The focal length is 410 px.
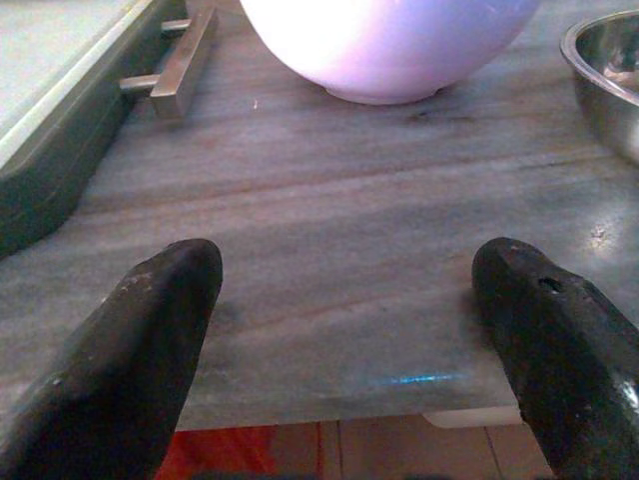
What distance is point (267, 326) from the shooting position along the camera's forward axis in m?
0.103

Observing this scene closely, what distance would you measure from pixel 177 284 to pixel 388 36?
111mm

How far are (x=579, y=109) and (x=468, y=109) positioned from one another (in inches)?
1.84

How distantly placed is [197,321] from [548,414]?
7.0cm

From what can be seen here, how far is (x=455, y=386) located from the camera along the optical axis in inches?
3.61

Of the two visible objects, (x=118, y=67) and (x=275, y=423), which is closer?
(x=275, y=423)

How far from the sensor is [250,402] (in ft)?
0.299

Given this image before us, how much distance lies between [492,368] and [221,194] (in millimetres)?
101

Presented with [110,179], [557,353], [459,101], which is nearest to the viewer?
[557,353]

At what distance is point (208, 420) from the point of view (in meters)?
0.091

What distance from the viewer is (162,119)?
0.171 meters

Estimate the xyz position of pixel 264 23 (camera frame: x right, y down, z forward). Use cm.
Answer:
(-2.5, -8.4, 15.5)

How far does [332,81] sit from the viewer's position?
16.5cm

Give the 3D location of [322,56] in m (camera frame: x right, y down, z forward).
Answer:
(-0.002, -0.070, 0.152)

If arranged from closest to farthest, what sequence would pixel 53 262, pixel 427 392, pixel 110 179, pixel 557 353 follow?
pixel 557 353
pixel 427 392
pixel 53 262
pixel 110 179

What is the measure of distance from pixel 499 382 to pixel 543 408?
0.020 m

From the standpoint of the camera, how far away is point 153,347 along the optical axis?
0.213 ft

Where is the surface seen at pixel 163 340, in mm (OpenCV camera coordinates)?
(-28, 17, 69)

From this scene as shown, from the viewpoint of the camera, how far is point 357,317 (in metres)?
0.104

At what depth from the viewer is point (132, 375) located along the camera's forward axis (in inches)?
2.34

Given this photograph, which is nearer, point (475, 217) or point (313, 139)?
point (475, 217)

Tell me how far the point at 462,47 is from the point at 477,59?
1.4 centimetres

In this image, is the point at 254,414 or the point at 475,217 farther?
the point at 475,217
